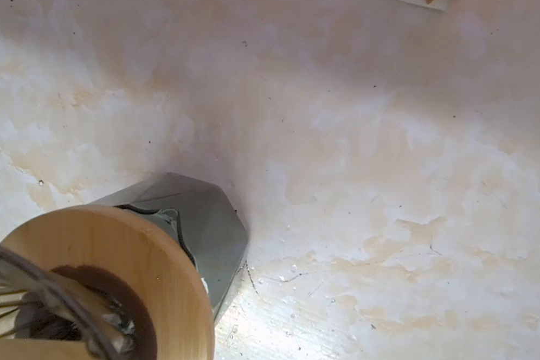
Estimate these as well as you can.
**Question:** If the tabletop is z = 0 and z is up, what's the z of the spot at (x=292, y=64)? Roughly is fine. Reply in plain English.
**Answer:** It's 0 mm up.

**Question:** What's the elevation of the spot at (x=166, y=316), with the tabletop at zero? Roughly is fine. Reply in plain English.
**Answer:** It's 107 mm up.

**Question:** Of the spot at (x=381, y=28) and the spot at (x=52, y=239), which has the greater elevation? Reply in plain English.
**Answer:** It's the spot at (x=52, y=239).

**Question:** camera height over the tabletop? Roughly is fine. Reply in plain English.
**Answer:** The camera is at 233 mm.

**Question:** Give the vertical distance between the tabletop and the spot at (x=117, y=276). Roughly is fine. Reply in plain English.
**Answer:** It's 107 mm up.

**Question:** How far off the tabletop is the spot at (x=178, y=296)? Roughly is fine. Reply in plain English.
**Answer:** It's 107 mm up.

